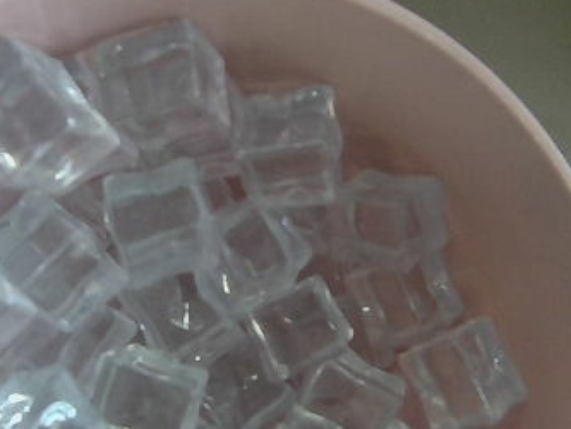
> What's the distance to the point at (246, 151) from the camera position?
Around 19 centimetres.
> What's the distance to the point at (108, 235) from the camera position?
Around 19 centimetres.
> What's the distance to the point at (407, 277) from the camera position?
Around 21 centimetres.
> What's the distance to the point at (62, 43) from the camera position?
Around 17 centimetres.
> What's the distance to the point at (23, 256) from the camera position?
Around 17 centimetres.
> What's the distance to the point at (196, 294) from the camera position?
Around 20 centimetres.
